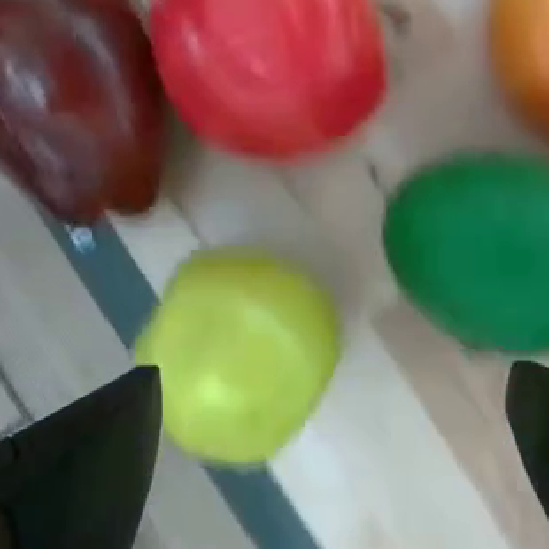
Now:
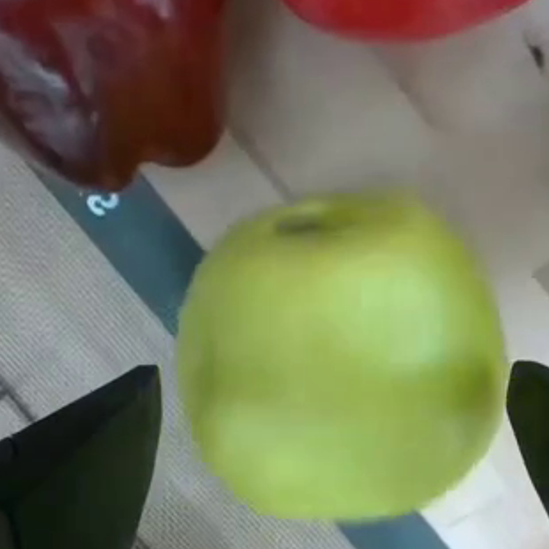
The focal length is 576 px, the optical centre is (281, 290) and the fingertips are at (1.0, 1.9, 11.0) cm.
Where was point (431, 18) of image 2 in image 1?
[275, 152]
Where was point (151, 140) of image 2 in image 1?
[108, 197]
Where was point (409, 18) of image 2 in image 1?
[270, 150]
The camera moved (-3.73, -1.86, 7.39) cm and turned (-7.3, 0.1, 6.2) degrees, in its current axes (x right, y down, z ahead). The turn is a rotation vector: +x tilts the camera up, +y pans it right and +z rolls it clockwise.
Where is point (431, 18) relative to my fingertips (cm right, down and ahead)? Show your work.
Match in image 1: (275, 152)
Lens distortion: small
Corrected for the turn = (275, 152) rotated by (7.3, -0.1, -6.2) degrees = (254, 73)
Shift in x = 254 − 431 = -177 px
Pixels from centre = 254 − 281 = -27 px
Depth = (focal length × move right − pixels from centre × move ahead) ÷ shift = (576 × (-3.73) − (-27) × 7.39) ÷ (-177) = (-2148.48 − (-199.53)) ÷ (-177) = -1948.95 ÷ (-177) = 11.0 cm
Right of the camera = (x − centre x) × depth ÷ focal length = (431 − 281) × 11.0 ÷ 576 = 2.9 cm
Down from the camera = (y − centre y) × depth ÷ focal length = (18 − 290) × 11.0 ÷ 576 = -5.2 cm
Offset = (right, down, depth) − fingertips = (2.9, -5.2, 11.0) − (1.0, 1.9, 11.0) = (1.9, -7.1, 0.0) cm
Between the fingers? no
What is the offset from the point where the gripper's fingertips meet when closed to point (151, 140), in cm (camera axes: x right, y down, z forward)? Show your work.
Match in image 1: (108, 197)
Lens distortion: small
Corrected for the turn = (108, 197) rotated by (7.3, -0.1, -6.2) degrees = (89, 140)
Shift in x = 89 − 151 = -62 px
Pixels from centre = 89 − 281 = -192 px
Depth = (focal length × move right − pixels from centre × move ahead) ÷ shift = (576 × (-3.73) − (-192) × 7.39) ÷ (-62) = (-2148.48 − (-1418.88)) ÷ (-62) = -729.6 ÷ (-62) = 11.8 cm
Right of the camera = (x − centre x) × depth ÷ focal length = (151 − 281) × 11.8 ÷ 576 = -2.7 cm
Down from the camera = (y − centre y) × depth ÷ focal length = (140 − 290) × 11.8 ÷ 576 = -3.1 cm
Offset = (right, down, depth) − fingertips = (-2.7, -3.1, 11.8) − (1.0, 1.9, 11.0) = (-3.7, -5.0, 0.8) cm
Between the fingers? no
